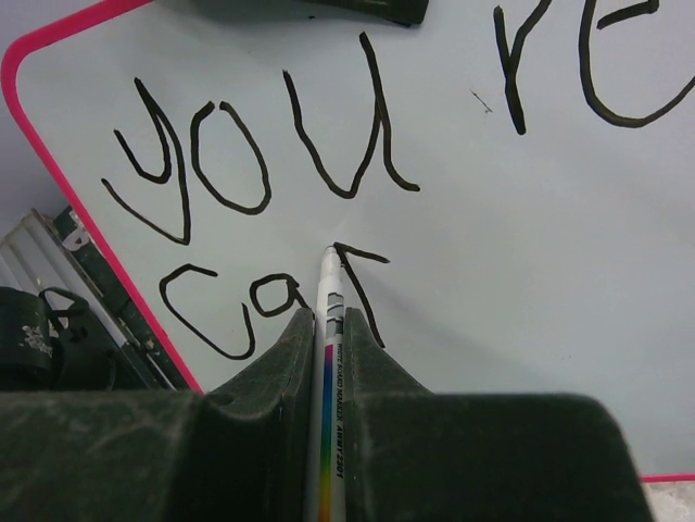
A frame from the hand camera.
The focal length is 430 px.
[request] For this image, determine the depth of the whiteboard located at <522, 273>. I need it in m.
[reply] Its depth is about 0.182 m.
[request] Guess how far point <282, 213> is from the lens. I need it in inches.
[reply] Point <282, 213> sits about 7.2 in away.
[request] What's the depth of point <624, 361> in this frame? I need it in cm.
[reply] Looks like 20.0 cm.
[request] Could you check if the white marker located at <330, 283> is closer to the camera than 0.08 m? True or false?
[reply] False.
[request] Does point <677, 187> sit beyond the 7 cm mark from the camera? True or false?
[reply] True.
